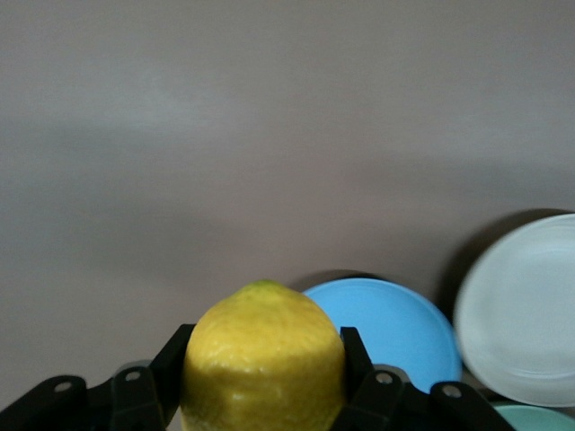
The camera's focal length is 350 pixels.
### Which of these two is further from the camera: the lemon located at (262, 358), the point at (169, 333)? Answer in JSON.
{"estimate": "point at (169, 333)"}

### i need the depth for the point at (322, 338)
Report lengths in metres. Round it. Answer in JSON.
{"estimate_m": 0.12}

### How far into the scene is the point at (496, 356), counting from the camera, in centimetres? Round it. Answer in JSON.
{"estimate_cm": 34}

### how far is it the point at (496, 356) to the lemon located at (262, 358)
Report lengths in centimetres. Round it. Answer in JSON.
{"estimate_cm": 33}

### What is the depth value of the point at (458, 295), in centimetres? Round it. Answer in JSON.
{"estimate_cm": 35}

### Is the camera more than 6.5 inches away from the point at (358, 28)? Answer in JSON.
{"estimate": true}

